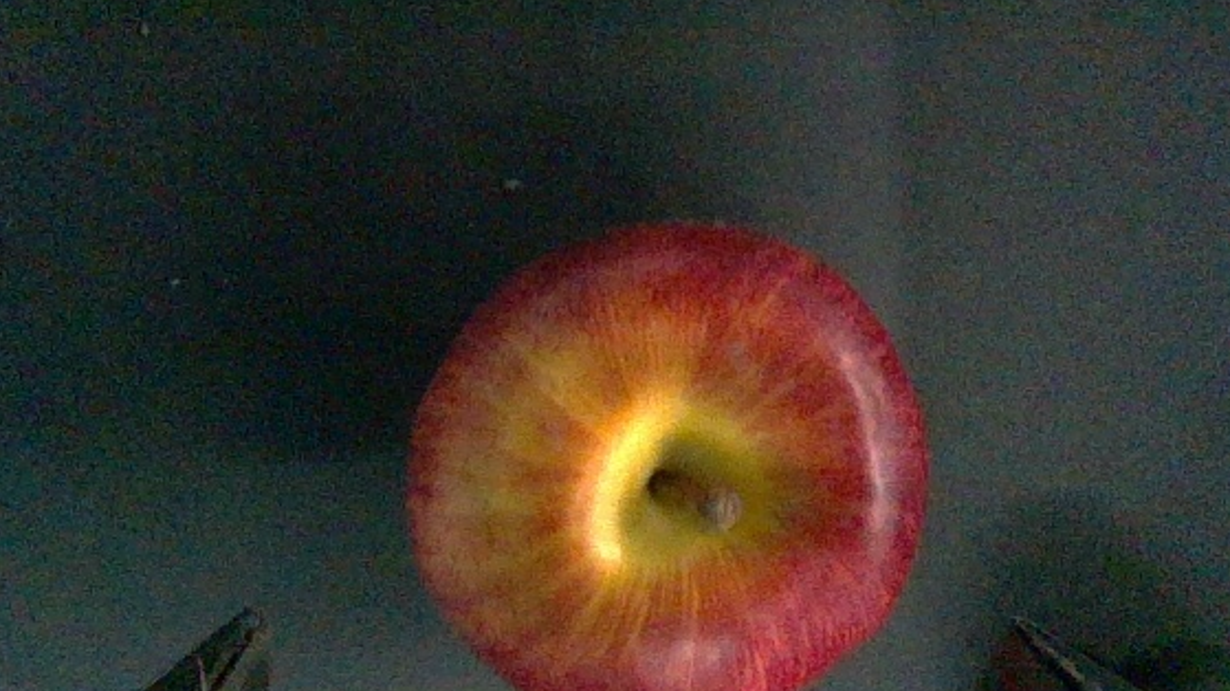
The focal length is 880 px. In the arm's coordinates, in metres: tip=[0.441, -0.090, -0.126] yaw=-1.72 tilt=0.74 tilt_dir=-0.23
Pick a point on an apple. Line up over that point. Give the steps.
Apple: at (672, 480)
Going straight down, the gripper lands at: (615, 646)
Offset right in the picture ≈ 0.007 m
Offset up in the picture ≈ 0.021 m
Picture right, in the arm's axes = (cos(yaw), sin(yaw)) = (cos(-1.72), sin(-1.72)) = (-0.149, -0.989)
Picture up, in the arm's axes = (-sin(yaw), cos(yaw)) = (0.989, -0.149)
Move = offset right × picture right + offset up × picture up = 0.007 × (-0.149, -0.989) + 0.021 × (0.989, -0.149) = (0.020, -0.010) m
Target = tip + move = (0.441, -0.090) + (0.020, -0.010) = (0.461, -0.100) m
Distance to move = √(0.020² + (-0.010)²) = 0.022 m
Lined up before the move (within 0.02 m)? 0.022 ≥ 0.02, so no
